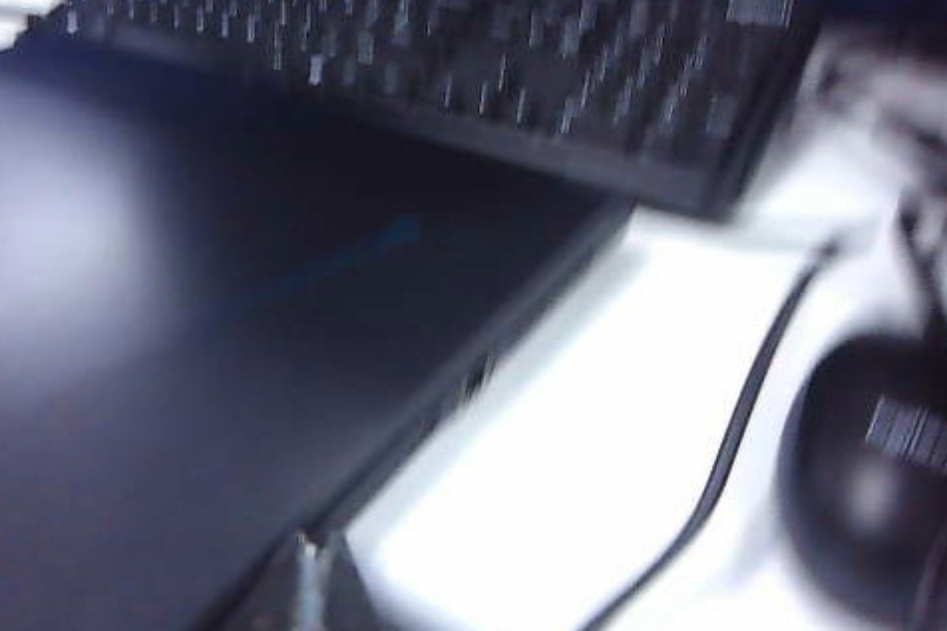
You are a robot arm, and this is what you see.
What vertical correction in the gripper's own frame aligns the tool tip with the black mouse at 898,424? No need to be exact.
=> Go 7 centimetres down.
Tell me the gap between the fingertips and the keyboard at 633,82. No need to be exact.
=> 34 centimetres from the fingertips.
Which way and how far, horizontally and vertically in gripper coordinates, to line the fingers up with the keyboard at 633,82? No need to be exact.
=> Move the gripper 11 centimetres right and 9 centimetres down.
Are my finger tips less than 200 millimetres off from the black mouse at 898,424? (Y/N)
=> Y
